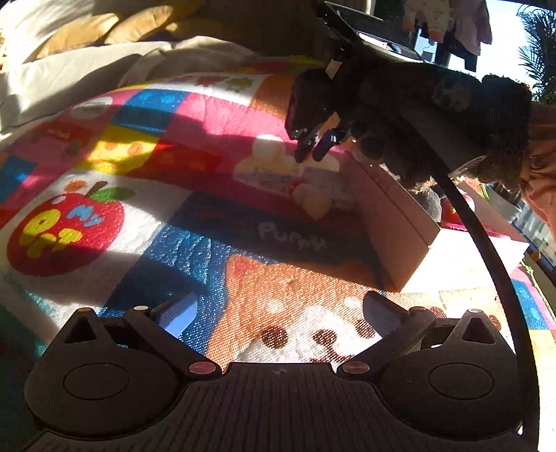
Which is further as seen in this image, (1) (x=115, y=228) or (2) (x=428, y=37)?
(2) (x=428, y=37)

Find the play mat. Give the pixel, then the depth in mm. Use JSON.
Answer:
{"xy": [208, 243], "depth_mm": 200}

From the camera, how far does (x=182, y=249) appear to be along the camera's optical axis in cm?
18.7

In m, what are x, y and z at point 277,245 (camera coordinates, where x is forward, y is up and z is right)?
(0.217, -0.013, -0.001)

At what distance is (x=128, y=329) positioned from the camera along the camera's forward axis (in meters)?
0.08

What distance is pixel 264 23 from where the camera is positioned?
0.82m

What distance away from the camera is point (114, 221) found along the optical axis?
18.7 cm

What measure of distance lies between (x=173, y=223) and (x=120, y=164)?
0.16 metres

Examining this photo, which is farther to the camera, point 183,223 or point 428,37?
point 428,37

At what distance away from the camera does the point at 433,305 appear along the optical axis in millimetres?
193

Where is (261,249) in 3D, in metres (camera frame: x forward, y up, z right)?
(0.209, -0.016, -0.014)

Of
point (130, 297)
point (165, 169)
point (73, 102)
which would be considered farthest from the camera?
point (73, 102)

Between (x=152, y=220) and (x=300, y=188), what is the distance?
0.581 feet

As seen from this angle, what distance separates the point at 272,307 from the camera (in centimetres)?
16.5

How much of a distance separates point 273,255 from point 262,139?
20.8 centimetres

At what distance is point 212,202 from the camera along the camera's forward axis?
24.7 centimetres

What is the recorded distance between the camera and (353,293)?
190 millimetres

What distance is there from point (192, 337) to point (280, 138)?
0.984 feet
